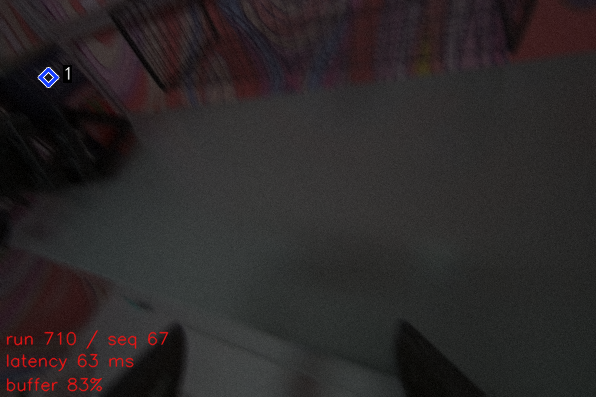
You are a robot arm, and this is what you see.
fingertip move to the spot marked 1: Left: 21.4 cm, up: 8.1 cm, forward: 18.4 cm.
